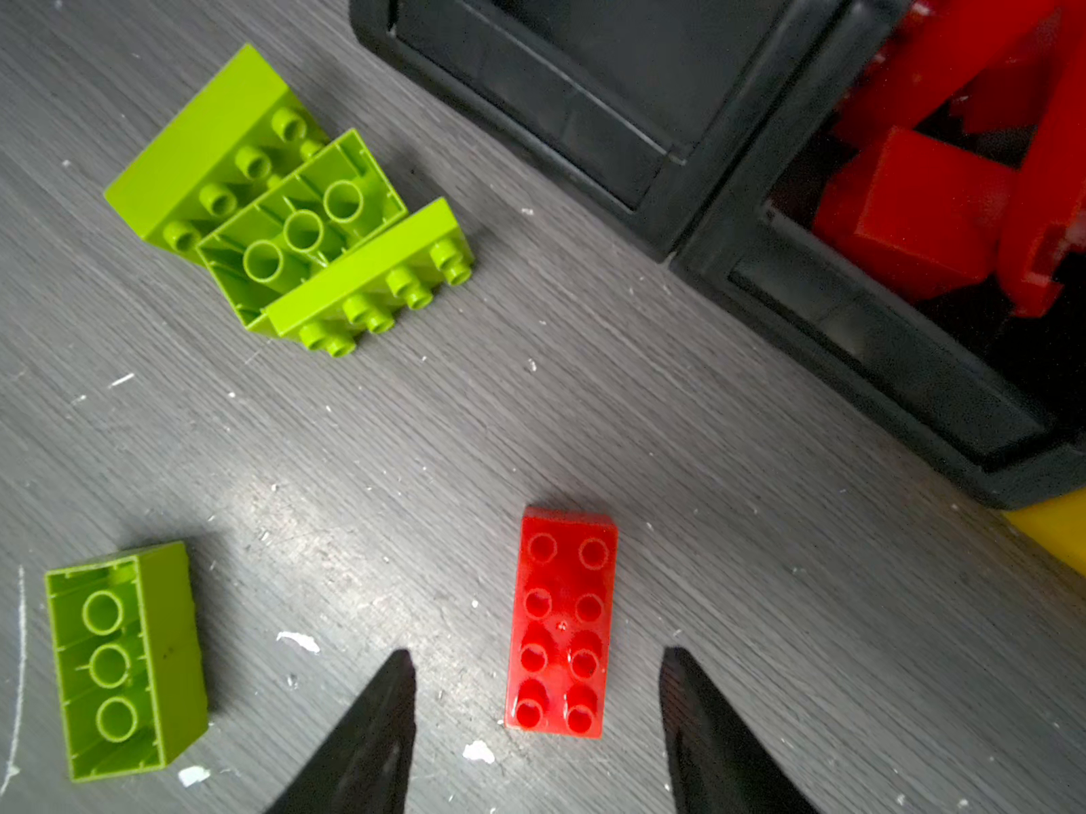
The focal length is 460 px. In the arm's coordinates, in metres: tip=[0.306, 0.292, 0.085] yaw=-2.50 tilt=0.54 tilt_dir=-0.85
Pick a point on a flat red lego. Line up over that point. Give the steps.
Flat red lego: at (561, 620)
Spot straight below the gripper: (561, 594)
Offset right in the picture: about 0.000 m
Offset up in the picture: about -0.008 m
Picture right, in the arm's axes = (cos(yaw), sin(yaw)) = (cos(-2.50), sin(-2.50)) = (-0.801, -0.598)
Picture up, in the arm's axes = (-sin(yaw), cos(yaw)) = (0.598, -0.801)
Move = offset right * picture right + offset up * picture up = 0.000 * (-0.801, -0.598) + (-0.008) * (0.598, -0.801) = (-0.005, 0.006) m
Goal = tip + move = (0.306, 0.292) + (-0.005, 0.006) = (0.301, 0.298) m
Length of the move = sqrt((-0.005)^2 + 0.006^2) = 0.008 m
Lined up before moving (within 0.02 m)? 0.008 < 0.02, so yes
